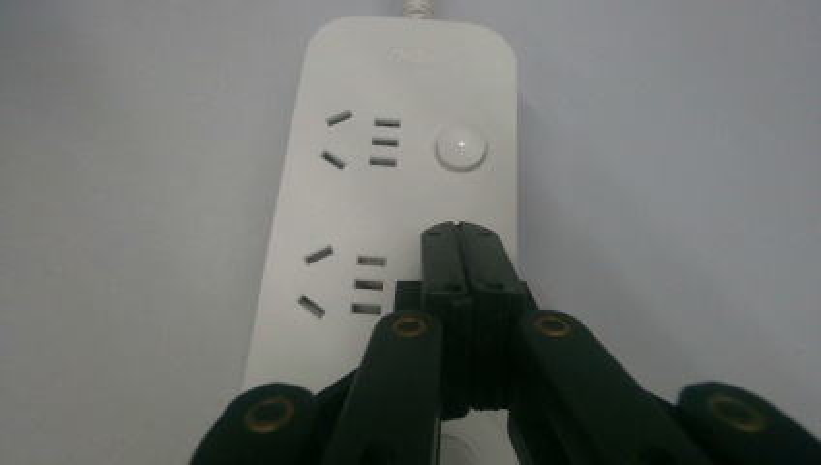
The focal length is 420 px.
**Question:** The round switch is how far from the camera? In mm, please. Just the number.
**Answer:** 122

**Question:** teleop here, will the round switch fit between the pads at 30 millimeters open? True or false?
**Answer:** true

